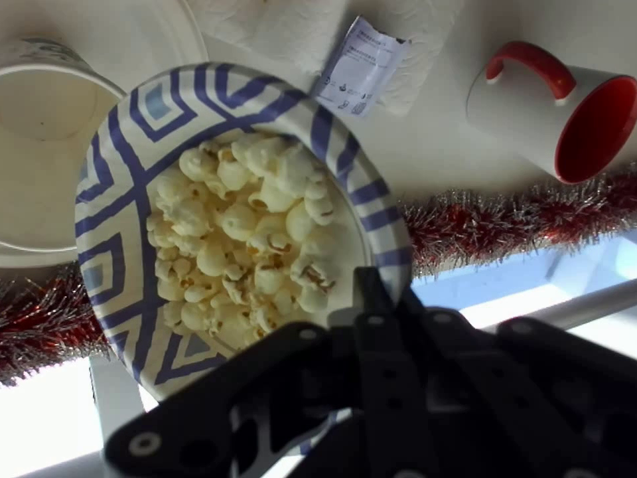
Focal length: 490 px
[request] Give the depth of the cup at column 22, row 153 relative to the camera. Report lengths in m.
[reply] 0.271 m
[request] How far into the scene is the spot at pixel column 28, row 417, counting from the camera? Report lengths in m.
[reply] 0.448 m
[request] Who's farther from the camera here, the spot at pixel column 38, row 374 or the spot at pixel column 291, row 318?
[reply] The spot at pixel column 38, row 374
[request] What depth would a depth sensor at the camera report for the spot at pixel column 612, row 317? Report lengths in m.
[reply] 0.674 m
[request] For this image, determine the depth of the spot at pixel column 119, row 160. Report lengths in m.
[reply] 0.189 m
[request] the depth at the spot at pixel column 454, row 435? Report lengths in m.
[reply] 0.090 m
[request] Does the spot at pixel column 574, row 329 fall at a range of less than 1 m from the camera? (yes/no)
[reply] Yes
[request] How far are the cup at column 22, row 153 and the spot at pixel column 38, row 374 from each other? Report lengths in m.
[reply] 0.156 m
